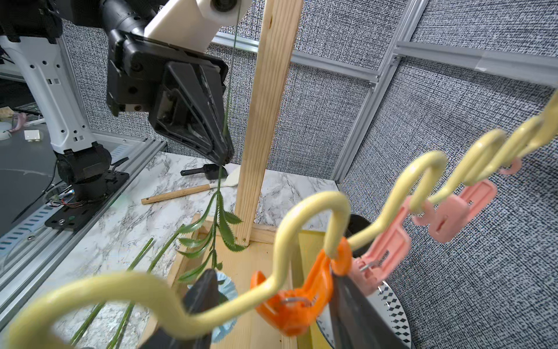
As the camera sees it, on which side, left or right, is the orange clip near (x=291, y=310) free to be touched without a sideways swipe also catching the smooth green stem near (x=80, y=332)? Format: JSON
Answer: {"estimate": "right"}
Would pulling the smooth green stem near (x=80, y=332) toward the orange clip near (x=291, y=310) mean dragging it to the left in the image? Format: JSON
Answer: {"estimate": "no"}
